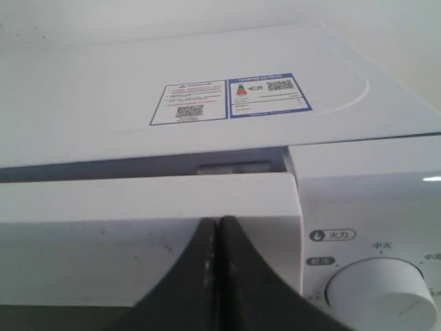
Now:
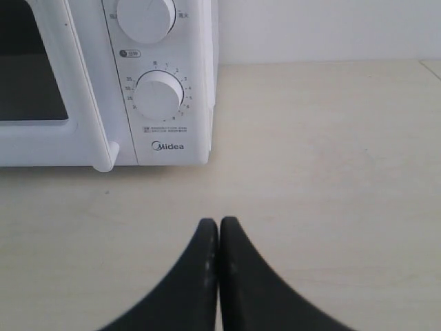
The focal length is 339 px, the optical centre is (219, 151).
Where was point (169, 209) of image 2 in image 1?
out of view
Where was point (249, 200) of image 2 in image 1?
out of view
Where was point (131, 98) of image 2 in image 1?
out of view
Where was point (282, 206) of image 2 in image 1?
out of view
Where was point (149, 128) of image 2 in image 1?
out of view
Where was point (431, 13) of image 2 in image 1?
out of view
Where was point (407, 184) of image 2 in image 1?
out of view
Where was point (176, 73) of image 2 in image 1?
out of view
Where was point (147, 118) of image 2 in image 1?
out of view
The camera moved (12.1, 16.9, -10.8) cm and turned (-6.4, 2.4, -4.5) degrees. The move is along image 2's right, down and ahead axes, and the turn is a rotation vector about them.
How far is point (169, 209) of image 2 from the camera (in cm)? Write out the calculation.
In image 1: out of view, so can't triangulate
Depth ≈ 34.8 cm
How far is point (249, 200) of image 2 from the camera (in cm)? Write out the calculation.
In image 1: out of view, so can't triangulate
Depth ≈ 35.4 cm
